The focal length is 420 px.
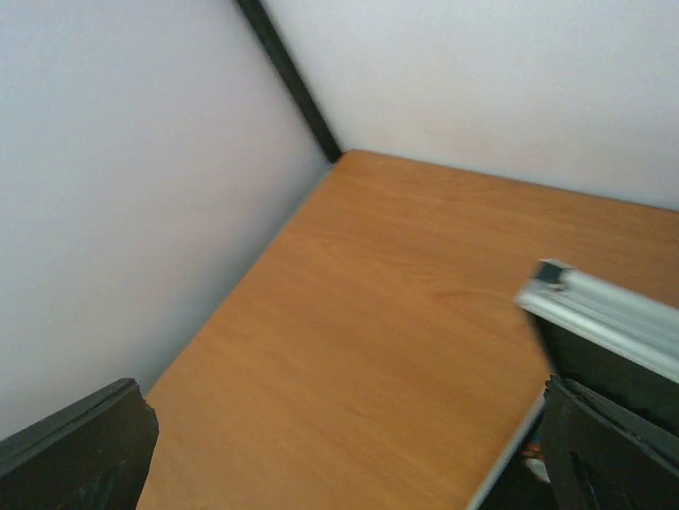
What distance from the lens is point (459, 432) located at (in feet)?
1.398

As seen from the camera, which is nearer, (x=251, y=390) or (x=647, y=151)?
(x=647, y=151)

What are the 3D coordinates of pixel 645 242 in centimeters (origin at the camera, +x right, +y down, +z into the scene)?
(34.4, -1.3, 46.3)

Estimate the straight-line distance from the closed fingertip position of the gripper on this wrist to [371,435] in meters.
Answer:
0.403

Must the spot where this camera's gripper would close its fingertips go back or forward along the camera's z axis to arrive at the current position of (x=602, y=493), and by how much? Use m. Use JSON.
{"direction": "back", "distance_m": 0.017}

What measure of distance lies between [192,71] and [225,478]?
545 mm

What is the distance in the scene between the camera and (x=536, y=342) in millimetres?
448

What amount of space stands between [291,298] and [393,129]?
31.2cm

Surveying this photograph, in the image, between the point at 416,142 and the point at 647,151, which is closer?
the point at 647,151

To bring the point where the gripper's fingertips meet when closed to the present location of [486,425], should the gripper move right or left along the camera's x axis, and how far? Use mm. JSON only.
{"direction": "right", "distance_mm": 148}

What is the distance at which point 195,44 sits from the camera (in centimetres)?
58.4

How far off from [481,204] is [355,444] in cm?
35.8

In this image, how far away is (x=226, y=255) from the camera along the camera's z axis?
0.731 m

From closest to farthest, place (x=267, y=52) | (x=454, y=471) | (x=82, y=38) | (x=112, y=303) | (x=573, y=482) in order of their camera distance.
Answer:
(x=573, y=482), (x=454, y=471), (x=82, y=38), (x=112, y=303), (x=267, y=52)

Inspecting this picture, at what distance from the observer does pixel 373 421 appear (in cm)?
46.8

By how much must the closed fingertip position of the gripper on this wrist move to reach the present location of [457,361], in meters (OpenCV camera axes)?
(0.132, 0.088, 0.375)

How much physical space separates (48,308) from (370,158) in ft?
1.782

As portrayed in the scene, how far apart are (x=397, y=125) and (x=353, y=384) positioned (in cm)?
39.3

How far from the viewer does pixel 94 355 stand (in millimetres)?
614

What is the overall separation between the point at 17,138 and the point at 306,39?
397 mm

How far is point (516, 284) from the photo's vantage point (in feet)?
1.630

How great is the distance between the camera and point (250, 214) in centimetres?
74.2

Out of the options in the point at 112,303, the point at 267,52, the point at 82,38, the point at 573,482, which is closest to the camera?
the point at 573,482

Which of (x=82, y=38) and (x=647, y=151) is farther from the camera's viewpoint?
(x=82, y=38)

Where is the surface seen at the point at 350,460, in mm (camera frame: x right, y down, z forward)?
(11, 226, 453)

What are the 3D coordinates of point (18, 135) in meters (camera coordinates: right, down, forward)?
(-0.370, -0.137, 0.473)

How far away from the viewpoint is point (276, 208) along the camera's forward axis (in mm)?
779
